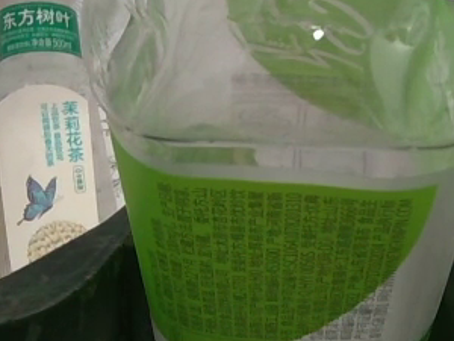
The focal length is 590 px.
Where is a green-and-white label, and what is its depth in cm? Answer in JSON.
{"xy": [29, 26], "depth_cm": 29.8}
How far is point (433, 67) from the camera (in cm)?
6.9
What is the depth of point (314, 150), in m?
0.069
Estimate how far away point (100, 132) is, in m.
0.344
